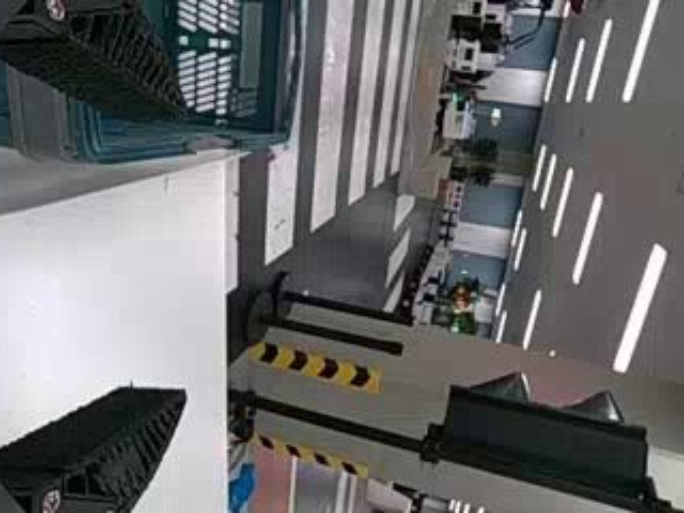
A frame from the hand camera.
Along the viewing direction, how far away is the crate seen at (163, 146)? (in meters)
~0.33 metres
Looking at this photo, what's the depth of the spot at pixel (644, 464)? (in meters)
~1.59 metres
Which is closer to the camera if you compare the spot at pixel (659, 370) and the spot at pixel (620, 462)?
the spot at pixel (620, 462)
Distance of the spot at pixel (338, 73) relative to the crate seen at (163, 146)? (in meters)
~3.28 metres
Distance of the spot at pixel (379, 30) from the lens? (in meters)
~4.16 metres
How long would a straight line from the spot at pixel (13, 293) to the spot at pixel (482, 146) be? (in meters)
~15.17 metres
distance camera the spot at pixel (13, 293)
(in meters)
~0.42 metres
What's the range from the camera to the spot at pixel (338, 73)? (in meters)
~3.36 metres
